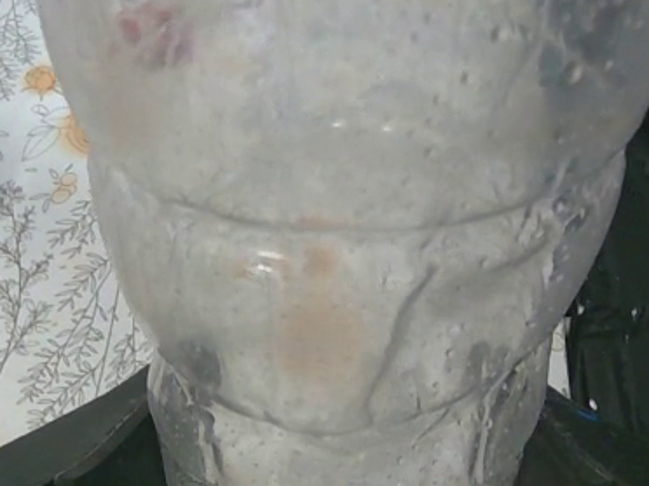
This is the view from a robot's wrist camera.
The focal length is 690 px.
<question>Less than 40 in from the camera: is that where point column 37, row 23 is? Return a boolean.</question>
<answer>True</answer>
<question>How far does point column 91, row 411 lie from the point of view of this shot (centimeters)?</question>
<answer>10.2 cm</answer>
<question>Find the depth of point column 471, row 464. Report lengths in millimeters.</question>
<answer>86 mm</answer>
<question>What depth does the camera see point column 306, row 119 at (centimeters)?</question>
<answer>5.8 cm</answer>
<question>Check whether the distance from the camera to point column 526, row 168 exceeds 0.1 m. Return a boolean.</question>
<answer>False</answer>
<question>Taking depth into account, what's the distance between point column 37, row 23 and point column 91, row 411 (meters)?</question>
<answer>0.382 m</answer>
